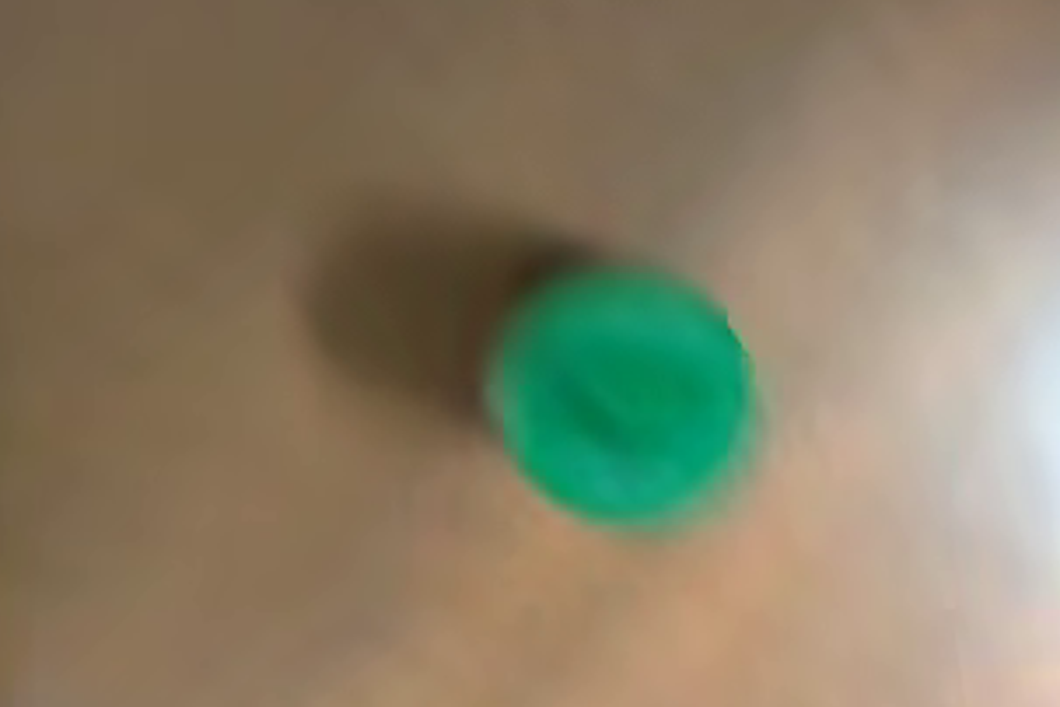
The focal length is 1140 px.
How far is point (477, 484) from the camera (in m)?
0.377
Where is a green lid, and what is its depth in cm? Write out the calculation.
Location: (617, 362)
Edge pixels: (488, 395), (753, 395)
Span in the image = 753 - 488 = 265 px
True span: about 6.7 cm
Distance = focal length * true span / span in the image = 1140 * 6.7 / 265 = 28.8 cm
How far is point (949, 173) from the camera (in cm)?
35.6
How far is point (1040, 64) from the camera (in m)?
0.351
